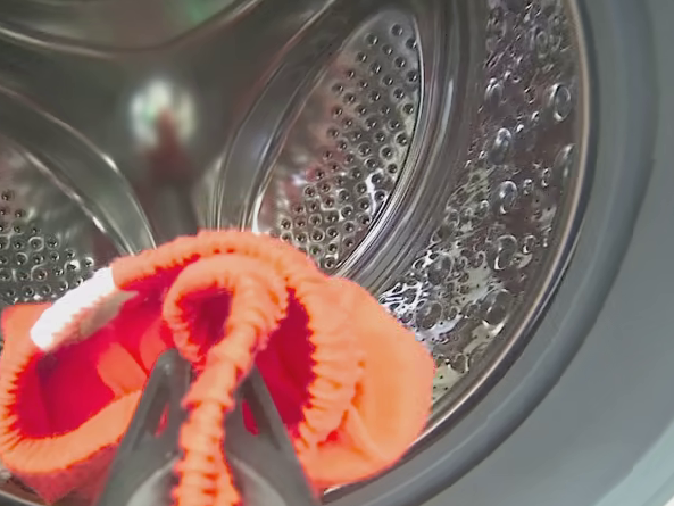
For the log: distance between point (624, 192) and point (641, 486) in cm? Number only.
8.6
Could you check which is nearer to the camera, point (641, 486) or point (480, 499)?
point (641, 486)
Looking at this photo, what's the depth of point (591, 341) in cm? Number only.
19.7
